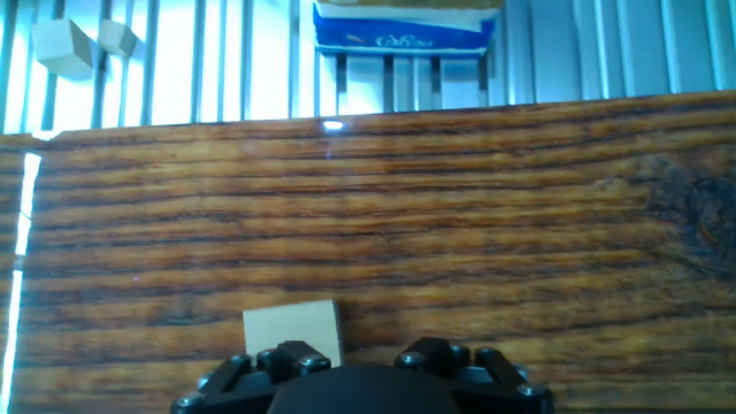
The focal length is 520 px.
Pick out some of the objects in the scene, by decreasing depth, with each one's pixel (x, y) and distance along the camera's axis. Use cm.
1. beige wooden block: [116, 38], 42.2 cm
2. beige wooden block: [60, 45], 40.8 cm
3. blue and white box: [355, 27], 40.3 cm
4. beige wooden block: [315, 323], 34.6 cm

